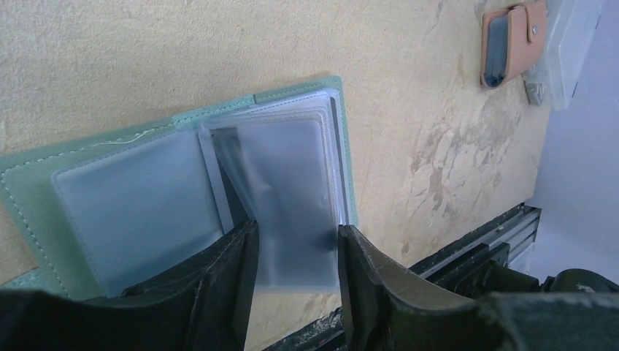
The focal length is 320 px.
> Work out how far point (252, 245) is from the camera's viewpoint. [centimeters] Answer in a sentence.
In this image, the depth of point (252, 245) is roughly 13.5 centimeters.
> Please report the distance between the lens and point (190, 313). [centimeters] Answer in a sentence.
The camera is separated from point (190, 313) by 6.8 centimeters.
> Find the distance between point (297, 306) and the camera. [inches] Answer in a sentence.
From where the picture was taken, point (297, 306) is about 8.4 inches away.
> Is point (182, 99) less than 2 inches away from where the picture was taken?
no
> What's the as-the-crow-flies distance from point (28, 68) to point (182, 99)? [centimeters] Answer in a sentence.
The estimated distance from point (182, 99) to point (28, 68) is 5.0 centimeters.
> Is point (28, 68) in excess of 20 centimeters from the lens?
no
